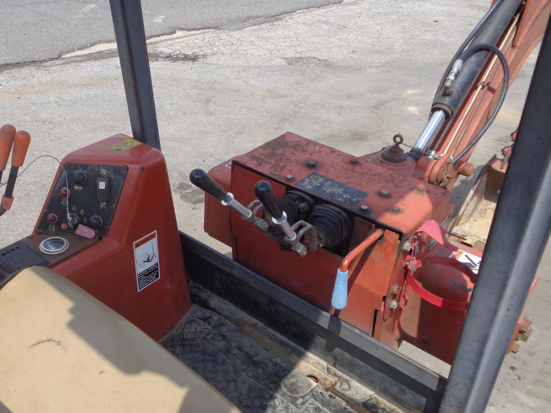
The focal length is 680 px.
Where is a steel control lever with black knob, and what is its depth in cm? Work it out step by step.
Location: (277, 215)
Edge pixels: (258, 182), (303, 255)
Apparent span = √((303 − 258)² + (255 − 182)²) = 86 px
Physical span ≈ 17.6 cm
Depth = focal length × physical span ÷ apparent span = 680 × 17.6 ÷ 86 = 139.2 cm
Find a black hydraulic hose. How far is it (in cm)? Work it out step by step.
Location: (501, 98)
Edge pixels: (462, 157), (493, 45)
Apparent span = √((493 − 462)² + (157 − 45)²) = 116 px
Physical span ≈ 30.6 cm
Depth = focal length × physical span ÷ apparent span = 680 × 30.6 ÷ 116 = 179.4 cm
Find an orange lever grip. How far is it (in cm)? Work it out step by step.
Location: (4, 146)
Edge pixels: (0, 169), (9, 125)
Apparent span = √((9 − 0)² + (169 − 125)²) = 45 px
Physical span ≈ 10.6 cm
Depth = focal length × physical span ÷ apparent span = 680 × 10.6 ÷ 45 = 160.2 cm
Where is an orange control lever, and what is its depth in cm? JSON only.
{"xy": [10, 179], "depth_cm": 166.5}
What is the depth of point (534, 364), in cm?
206.0
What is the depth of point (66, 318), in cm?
143.5
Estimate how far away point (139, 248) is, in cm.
179.0
